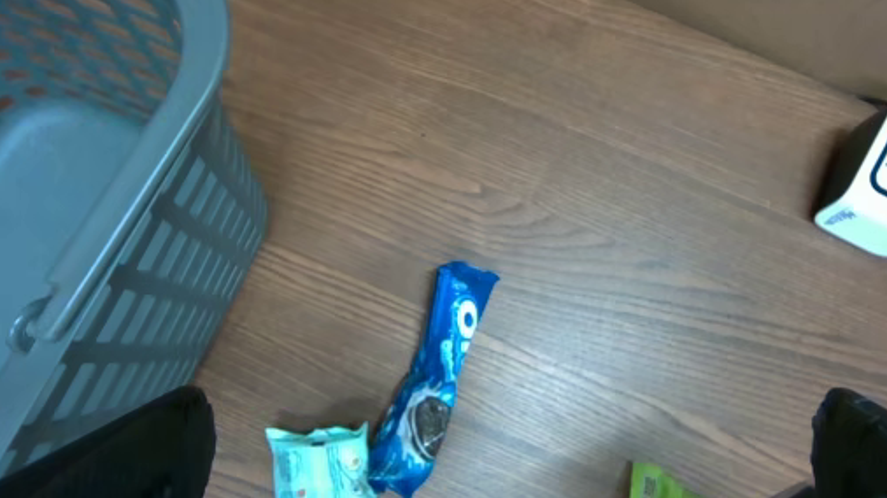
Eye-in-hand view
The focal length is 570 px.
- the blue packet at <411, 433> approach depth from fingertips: 24.7 cm
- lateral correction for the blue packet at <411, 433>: Left
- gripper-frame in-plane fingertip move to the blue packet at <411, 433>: 7.2 cm to the left / 26.5 cm down
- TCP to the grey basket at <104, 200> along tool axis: 12.9 cm
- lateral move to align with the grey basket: 15.6 cm to the left
